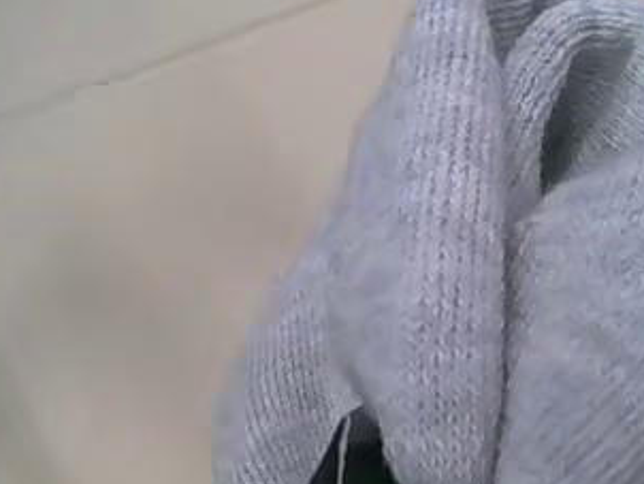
From the lens, the spot at (476, 382) is about 6 cm away.
In camera coordinates, the spot at (583, 190) has a depth of 7 cm.
Of the spot at (455, 7) and the spot at (561, 312), the one nearer the lens is the spot at (561, 312).
Comparing the spot at (561, 160) and the spot at (546, 323), the more distant object is the spot at (561, 160).
